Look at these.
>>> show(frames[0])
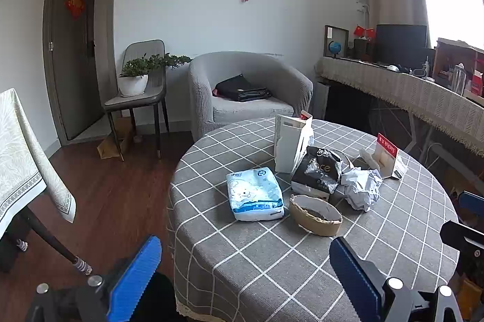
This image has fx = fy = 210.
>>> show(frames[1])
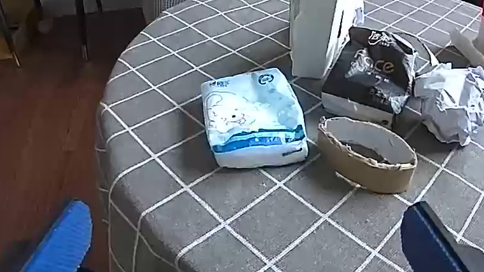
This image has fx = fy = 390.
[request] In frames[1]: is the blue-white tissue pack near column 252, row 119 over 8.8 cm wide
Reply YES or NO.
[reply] NO
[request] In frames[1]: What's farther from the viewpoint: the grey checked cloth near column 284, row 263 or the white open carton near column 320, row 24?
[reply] That would be the white open carton.
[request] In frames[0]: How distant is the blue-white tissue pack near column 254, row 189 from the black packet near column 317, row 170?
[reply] My estimate is 8.7 cm.
